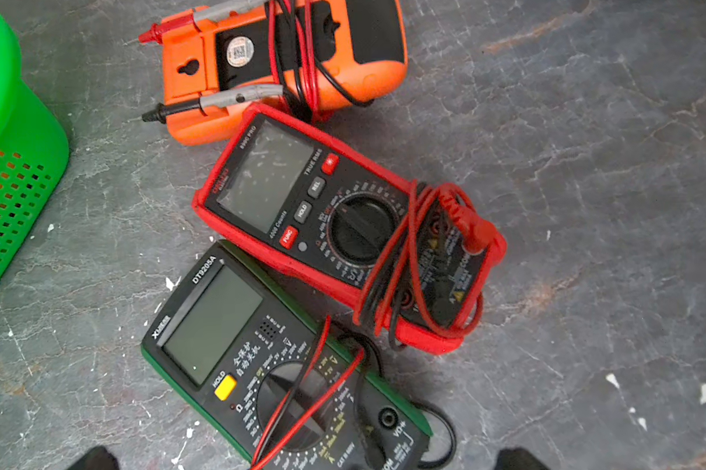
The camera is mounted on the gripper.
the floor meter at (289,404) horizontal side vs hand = left
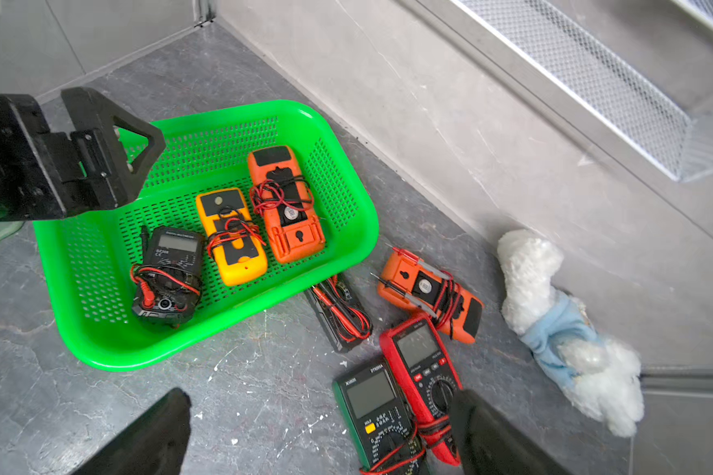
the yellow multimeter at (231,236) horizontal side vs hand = left
